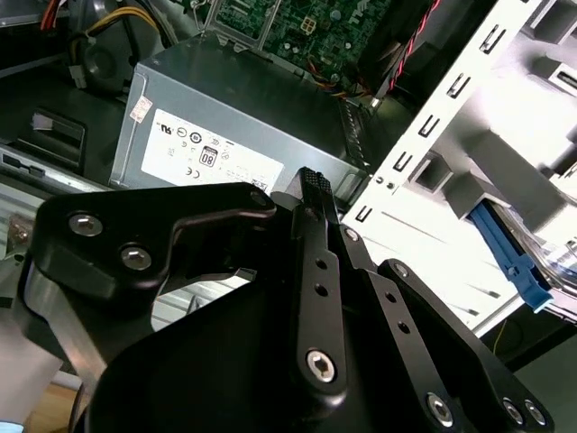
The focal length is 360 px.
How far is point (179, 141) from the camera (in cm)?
20.5
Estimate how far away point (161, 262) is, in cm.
7.4
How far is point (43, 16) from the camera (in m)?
0.258
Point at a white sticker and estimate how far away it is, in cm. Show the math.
Pixel: (142, 105)
Opposite edges: (134, 119), (147, 98)
Span in the image = sqrt((147 - 134)**2 + (119 - 98)**2) = 25 px
True span ~ 1.4 cm
Distance from the camera = focal length * true span / span in the image = 360 * 1.4 / 25 = 20.2 cm
